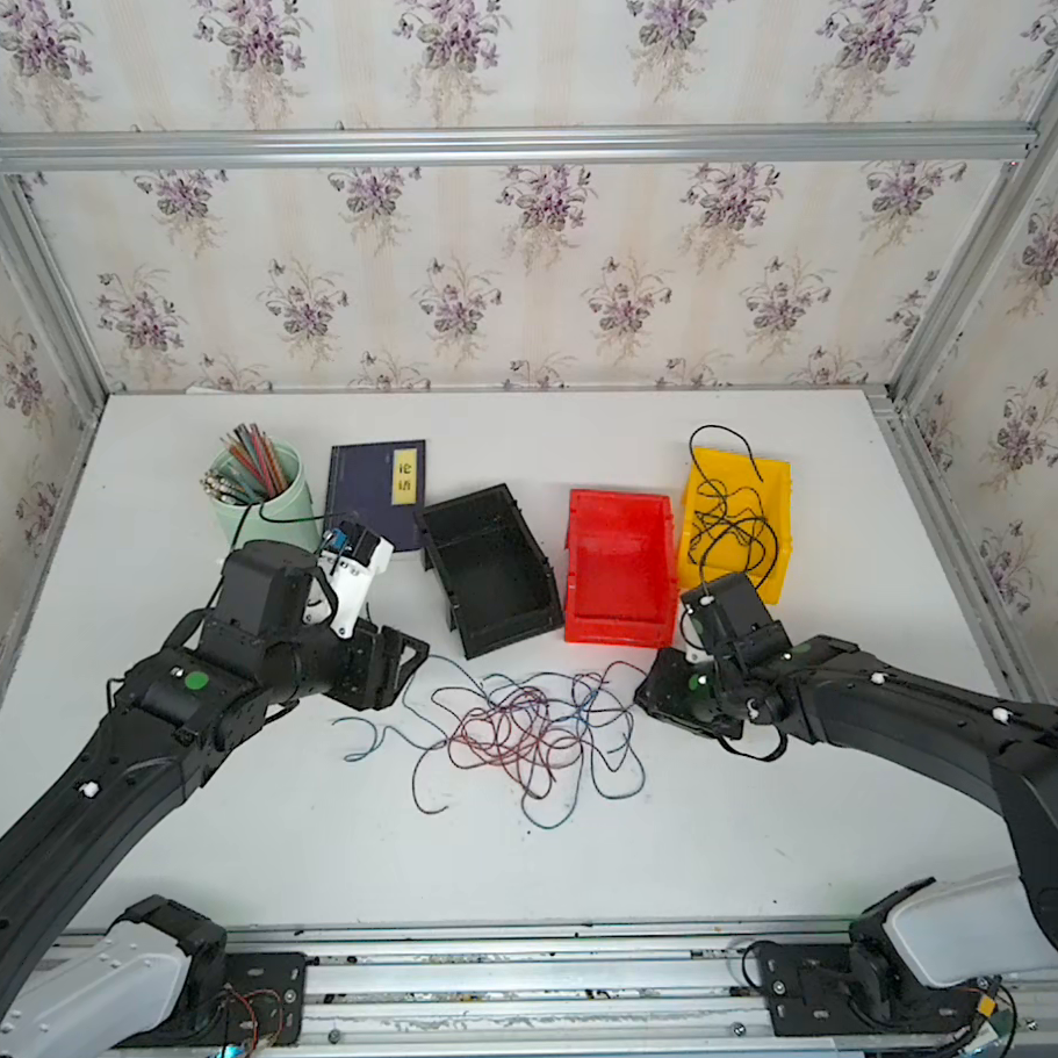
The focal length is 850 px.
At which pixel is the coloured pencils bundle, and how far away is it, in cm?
(247, 466), 97.8 cm
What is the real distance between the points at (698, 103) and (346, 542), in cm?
65.3
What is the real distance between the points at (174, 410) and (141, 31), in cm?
51.3
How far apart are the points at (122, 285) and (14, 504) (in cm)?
32.0
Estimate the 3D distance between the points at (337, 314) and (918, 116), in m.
0.751
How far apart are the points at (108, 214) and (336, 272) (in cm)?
28.9
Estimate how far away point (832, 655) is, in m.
0.659
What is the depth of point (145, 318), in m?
1.184
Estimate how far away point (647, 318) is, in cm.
119.2
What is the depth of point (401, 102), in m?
0.960
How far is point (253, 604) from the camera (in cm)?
59.5
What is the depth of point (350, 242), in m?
1.095
